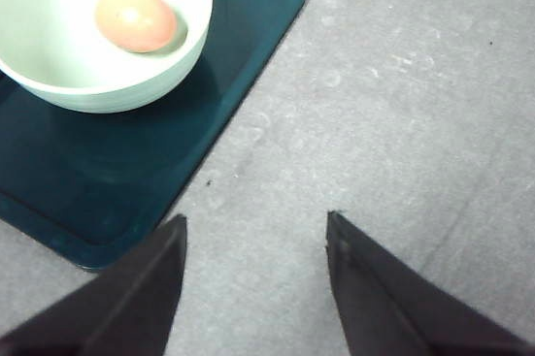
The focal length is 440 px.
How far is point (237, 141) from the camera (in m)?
0.29
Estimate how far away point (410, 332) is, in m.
0.07
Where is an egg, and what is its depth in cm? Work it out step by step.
Pixel: (135, 20)
Opposite edges: (95, 19), (176, 19)
Apparent size = 176 − 95 = 81 px
Actual size ≈ 5.1 cm
Distance from the camera = focal length × actual size / apparent size = 440 × 5.1 / 81 = 27.7 cm
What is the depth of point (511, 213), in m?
0.27
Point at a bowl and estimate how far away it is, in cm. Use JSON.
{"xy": [43, 38], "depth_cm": 28.3}
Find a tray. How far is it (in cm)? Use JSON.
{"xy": [85, 181], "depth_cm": 26.7}
